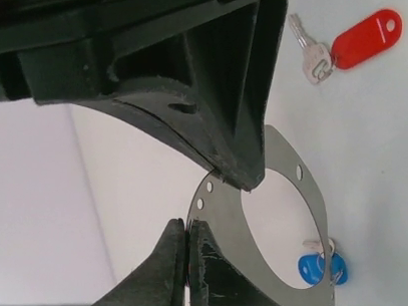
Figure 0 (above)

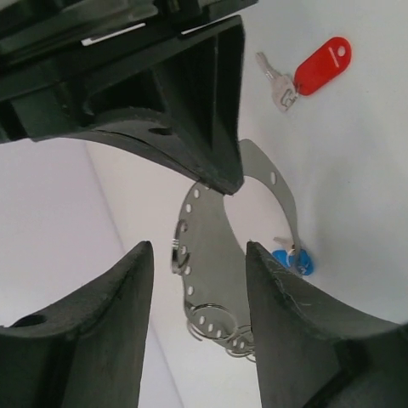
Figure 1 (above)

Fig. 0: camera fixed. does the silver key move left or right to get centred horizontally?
left
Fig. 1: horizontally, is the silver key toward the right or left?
right
